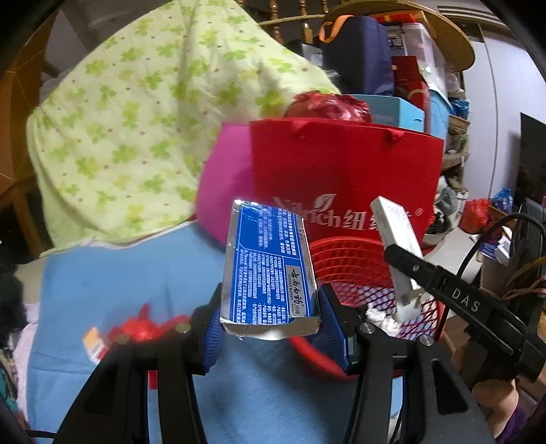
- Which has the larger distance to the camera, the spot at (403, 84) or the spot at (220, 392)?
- the spot at (403, 84)
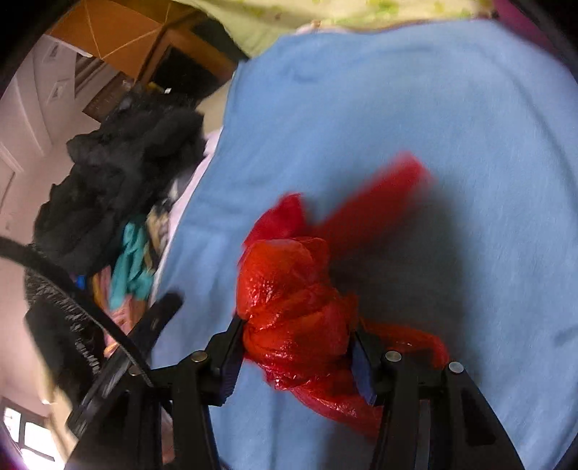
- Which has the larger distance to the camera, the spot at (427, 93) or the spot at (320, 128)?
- the spot at (320, 128)
